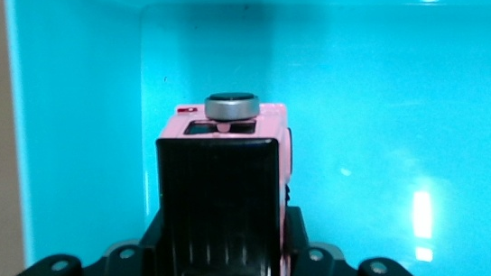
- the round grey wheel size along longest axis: 0.7 inches.
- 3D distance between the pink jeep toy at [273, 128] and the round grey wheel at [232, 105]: 0.6 inches.
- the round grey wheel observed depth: 4.7 inches.
